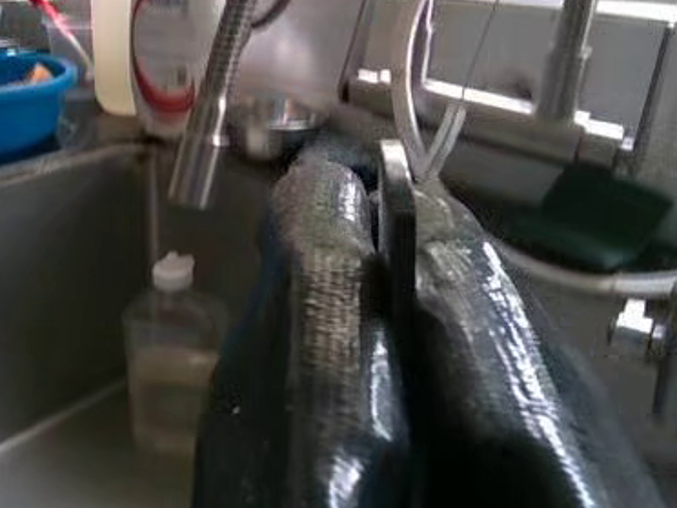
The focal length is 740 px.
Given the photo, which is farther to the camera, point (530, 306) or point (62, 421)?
point (62, 421)

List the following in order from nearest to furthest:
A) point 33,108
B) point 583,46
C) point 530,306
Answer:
point 530,306 → point 583,46 → point 33,108

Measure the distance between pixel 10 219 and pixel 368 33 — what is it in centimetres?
29.0

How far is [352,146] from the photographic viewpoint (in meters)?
0.523

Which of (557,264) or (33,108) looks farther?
(33,108)

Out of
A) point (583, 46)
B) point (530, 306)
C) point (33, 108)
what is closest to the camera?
point (530, 306)

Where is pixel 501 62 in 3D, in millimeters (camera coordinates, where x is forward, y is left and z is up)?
(457, -101, 120)

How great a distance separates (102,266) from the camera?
60.0cm

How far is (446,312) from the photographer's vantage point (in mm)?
65

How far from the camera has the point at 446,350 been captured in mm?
62

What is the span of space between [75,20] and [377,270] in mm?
697

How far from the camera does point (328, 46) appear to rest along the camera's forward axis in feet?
1.750

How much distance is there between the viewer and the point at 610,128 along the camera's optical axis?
402 millimetres

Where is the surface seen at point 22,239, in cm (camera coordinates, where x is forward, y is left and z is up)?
(52.7, 23.8, 1.1)

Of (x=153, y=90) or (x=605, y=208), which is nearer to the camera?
(x=605, y=208)

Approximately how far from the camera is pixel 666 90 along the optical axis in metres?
0.394

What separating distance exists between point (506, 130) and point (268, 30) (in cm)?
22.3

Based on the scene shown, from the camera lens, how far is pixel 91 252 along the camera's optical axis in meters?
0.585

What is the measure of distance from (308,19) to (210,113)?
0.782 ft

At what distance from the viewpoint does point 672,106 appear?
1.308ft

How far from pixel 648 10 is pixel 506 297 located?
407 mm

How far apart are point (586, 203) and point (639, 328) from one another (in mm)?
174

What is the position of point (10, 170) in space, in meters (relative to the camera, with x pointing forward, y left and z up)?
(0.505, 0.239, 0.061)
